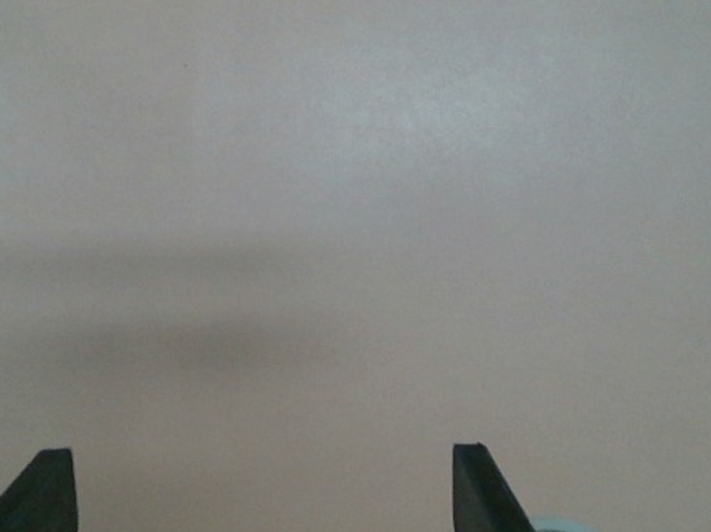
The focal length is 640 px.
is the camera less than 100 centimetres away from pixel (672,268)
A. No
B. Yes
Answer: B
Based on this photo, what's the distance between pixel (672,268) and pixel (296,508)?
A. 24 centimetres
B. 142 centimetres
C. 79 centimetres
D. 44 centimetres
Answer: D
What is the true 3D distance from pixel (197,265) to pixel (57,131)?
A. 19 centimetres
B. 12 centimetres
Answer: A
Give the depth of pixel (57,131) relative to the camera.
A. 109 centimetres
B. 59 centimetres
C. 202 centimetres
Answer: B
